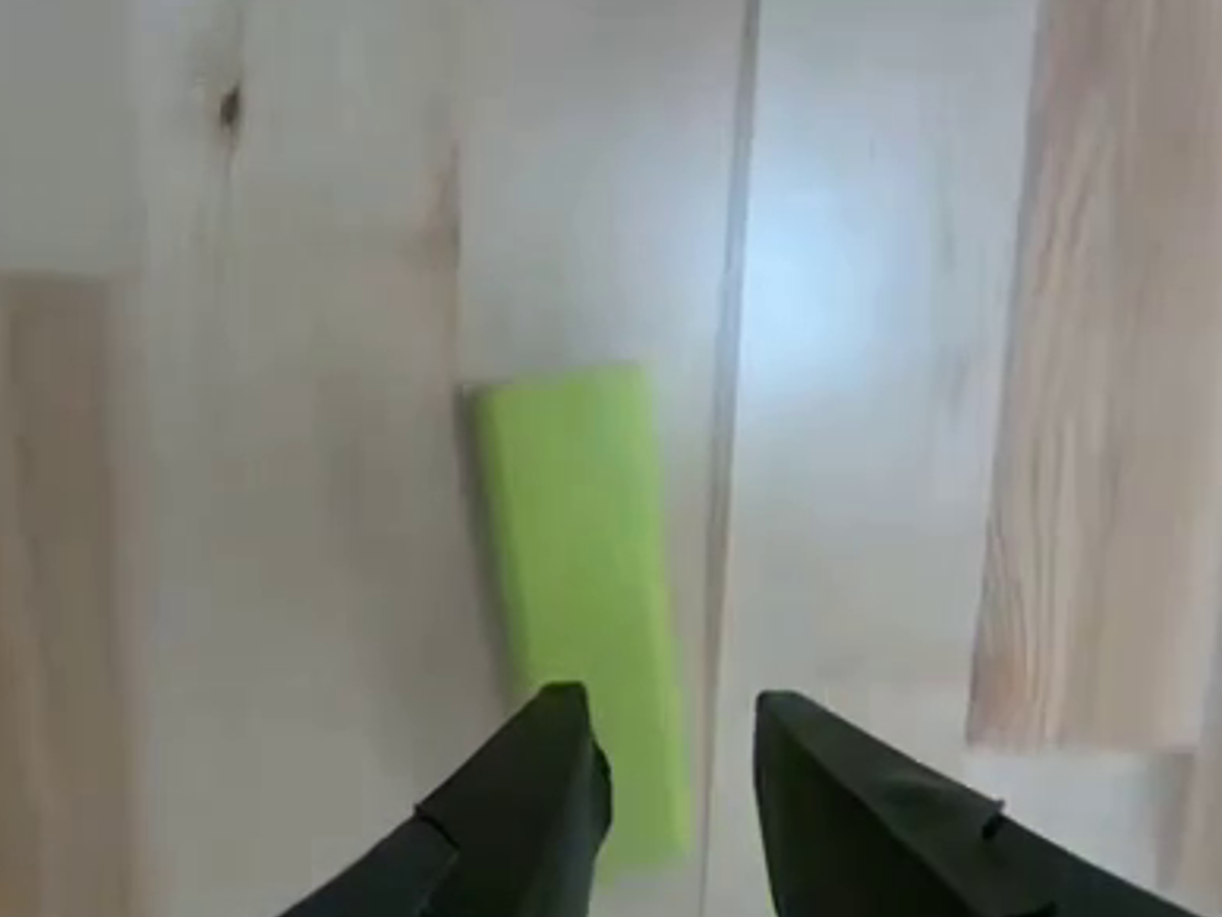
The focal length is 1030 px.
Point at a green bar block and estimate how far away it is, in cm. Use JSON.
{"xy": [581, 597], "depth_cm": 15.1}
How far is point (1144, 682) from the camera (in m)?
0.177
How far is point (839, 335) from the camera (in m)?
0.162
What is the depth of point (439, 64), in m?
0.150
